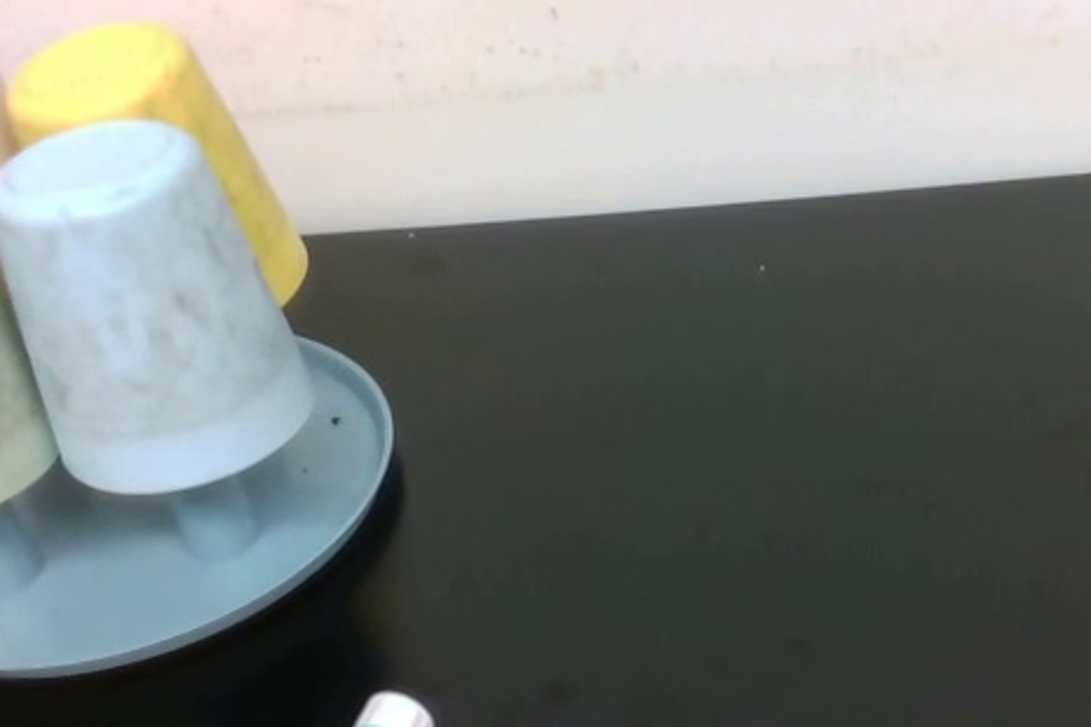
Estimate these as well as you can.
the cup at (156, 329) camera depth (m)	0.341
true width of the cup at (156, 329) (m)	0.058
the cup at (156, 329) longest dimension (m)	0.091
